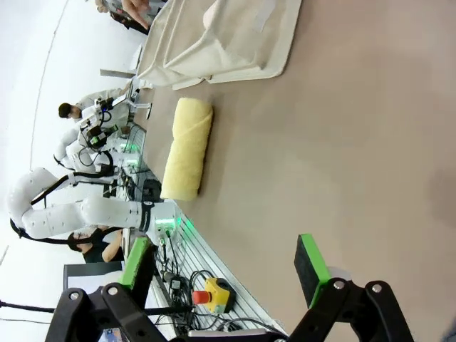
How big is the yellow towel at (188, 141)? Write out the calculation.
Physical size: about 20.9 cm
Opposite edges: (178, 199), (196, 99)
Size in the image = sqrt((196 - 178)^2 + (199 - 99)^2) = 102 px
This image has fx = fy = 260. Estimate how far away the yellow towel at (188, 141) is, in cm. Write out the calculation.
Depth = focal length * physical size / size in the image = 260 * 20.9 / 102 = 53.3 cm
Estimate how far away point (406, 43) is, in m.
0.193
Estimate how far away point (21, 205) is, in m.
0.769
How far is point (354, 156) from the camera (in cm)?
24.6
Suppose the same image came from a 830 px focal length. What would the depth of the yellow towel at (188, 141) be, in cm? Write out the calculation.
Depth = focal length * physical size / size in the image = 830 * 20.9 / 102 = 170.1 cm
